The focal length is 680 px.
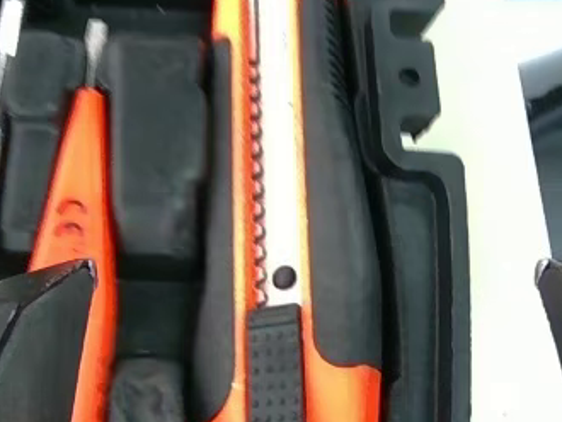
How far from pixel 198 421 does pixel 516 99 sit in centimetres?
12.3

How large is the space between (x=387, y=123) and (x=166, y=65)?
1.95 inches

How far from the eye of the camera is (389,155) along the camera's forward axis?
0.141 meters

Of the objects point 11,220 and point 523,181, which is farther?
point 523,181

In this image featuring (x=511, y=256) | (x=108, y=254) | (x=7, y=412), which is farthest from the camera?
(x=511, y=256)

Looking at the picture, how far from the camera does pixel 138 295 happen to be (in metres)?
0.142

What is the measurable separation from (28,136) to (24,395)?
82 millimetres

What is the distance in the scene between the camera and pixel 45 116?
0.467 ft

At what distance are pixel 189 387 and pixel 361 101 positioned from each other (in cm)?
7.2

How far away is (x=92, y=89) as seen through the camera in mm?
149

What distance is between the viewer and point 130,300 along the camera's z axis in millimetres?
141

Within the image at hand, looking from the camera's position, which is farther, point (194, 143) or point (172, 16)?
point (172, 16)

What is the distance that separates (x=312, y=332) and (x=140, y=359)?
0.035m

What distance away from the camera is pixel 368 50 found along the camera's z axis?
152mm

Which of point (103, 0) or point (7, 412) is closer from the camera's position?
point (7, 412)

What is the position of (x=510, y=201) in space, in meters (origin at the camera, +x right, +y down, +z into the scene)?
(0.059, -0.002, 0.175)

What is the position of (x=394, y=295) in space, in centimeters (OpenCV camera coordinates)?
(2.3, 1.7, 13.6)

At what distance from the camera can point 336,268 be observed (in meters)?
0.129

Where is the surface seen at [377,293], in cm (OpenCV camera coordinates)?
(1.8, 1.6, 13.0)

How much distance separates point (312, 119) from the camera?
14.1 cm

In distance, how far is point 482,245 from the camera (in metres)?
0.169

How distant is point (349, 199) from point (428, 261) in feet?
0.068

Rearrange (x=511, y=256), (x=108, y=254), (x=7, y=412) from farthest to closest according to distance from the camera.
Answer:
(x=511, y=256) > (x=108, y=254) > (x=7, y=412)
